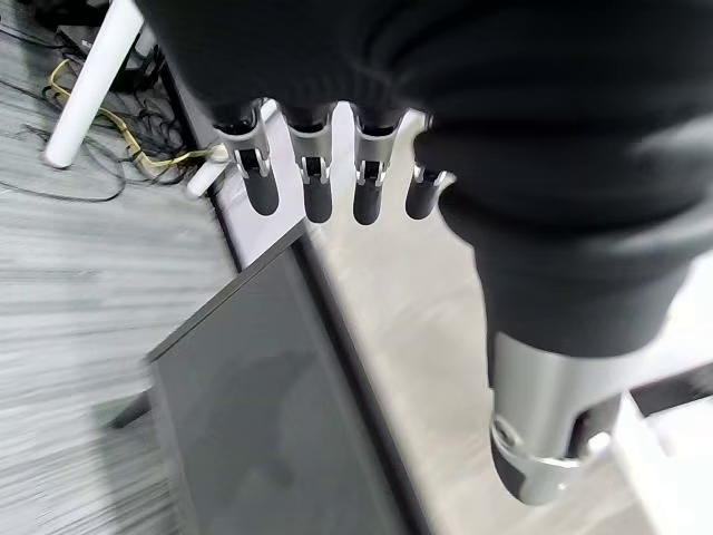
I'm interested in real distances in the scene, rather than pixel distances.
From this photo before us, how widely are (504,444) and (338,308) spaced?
0.301m

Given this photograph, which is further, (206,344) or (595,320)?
(206,344)

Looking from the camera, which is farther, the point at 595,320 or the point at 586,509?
the point at 586,509

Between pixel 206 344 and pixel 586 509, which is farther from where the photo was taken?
pixel 206 344

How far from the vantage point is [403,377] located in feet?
1.114

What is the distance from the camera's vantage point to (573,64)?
4.2cm

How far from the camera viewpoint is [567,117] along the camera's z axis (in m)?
0.046

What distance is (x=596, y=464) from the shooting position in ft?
0.862

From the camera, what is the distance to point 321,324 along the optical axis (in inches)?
15.30

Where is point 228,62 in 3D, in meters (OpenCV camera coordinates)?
(-0.025, -0.043, 0.066)

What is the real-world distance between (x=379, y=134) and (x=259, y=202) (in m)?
0.063

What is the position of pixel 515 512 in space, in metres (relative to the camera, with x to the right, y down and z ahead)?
(0.130, 0.187, 0.290)

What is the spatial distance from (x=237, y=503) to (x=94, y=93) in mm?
851

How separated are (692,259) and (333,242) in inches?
13.40

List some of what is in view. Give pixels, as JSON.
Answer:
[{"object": "dark cabinet", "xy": [267, 412]}]

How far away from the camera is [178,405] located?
52.6 centimetres

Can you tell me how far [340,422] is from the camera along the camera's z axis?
37.5cm

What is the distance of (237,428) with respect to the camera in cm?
45.5
